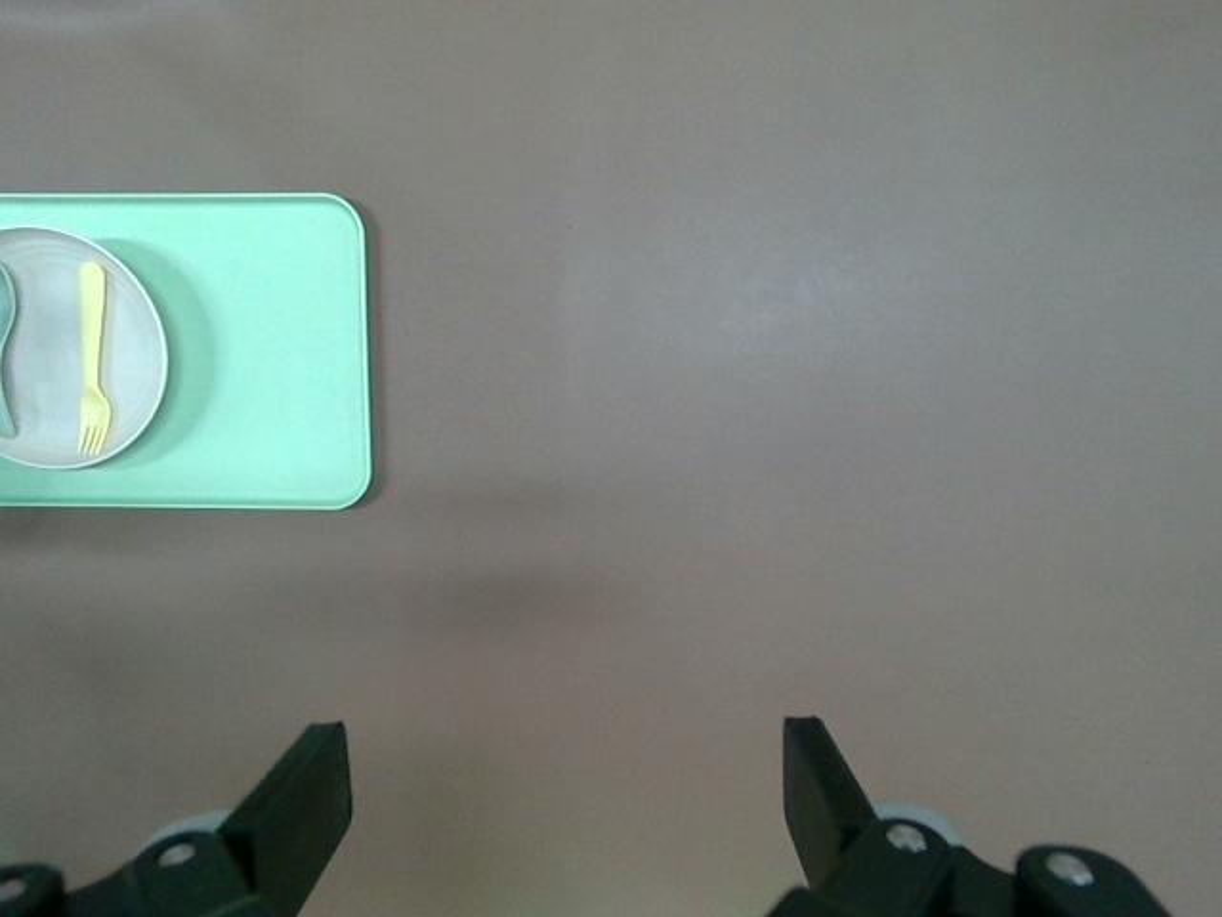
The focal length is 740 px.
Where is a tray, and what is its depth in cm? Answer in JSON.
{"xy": [266, 381], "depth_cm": 63.5}
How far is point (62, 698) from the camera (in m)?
0.679
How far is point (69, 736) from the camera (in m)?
0.683
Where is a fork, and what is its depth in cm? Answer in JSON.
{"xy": [92, 363], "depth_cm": 63.2}
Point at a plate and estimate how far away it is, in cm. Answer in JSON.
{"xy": [136, 352], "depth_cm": 63.2}
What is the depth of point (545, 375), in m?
0.629
